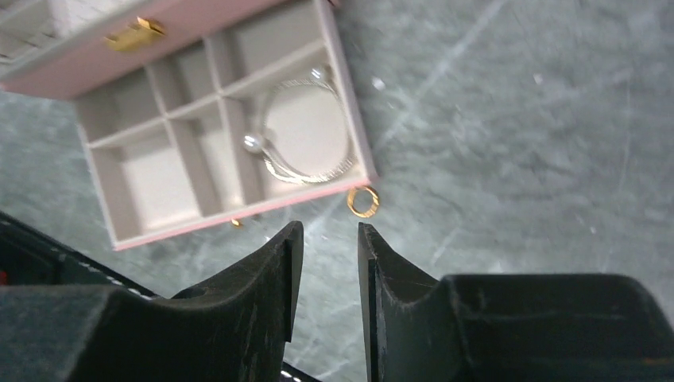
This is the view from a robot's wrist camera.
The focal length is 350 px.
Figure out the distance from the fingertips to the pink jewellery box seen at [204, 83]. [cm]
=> 18.0 cm
